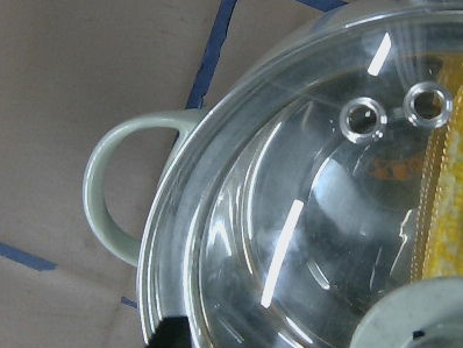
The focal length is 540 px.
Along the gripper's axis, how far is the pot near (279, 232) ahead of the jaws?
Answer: The approach depth from the fingertips to the pot is about 0.142 metres.
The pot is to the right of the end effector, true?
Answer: no
